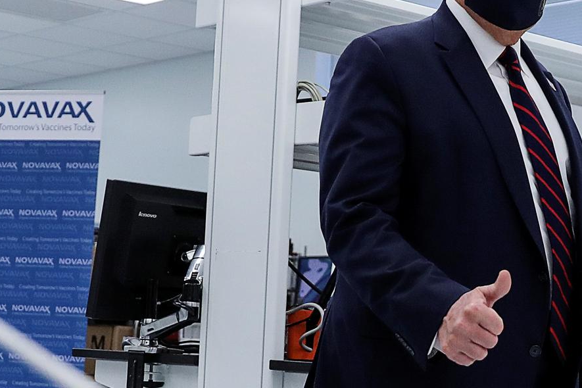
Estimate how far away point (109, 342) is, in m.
3.55
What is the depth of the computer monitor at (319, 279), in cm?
638.3
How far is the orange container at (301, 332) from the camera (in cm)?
265.8
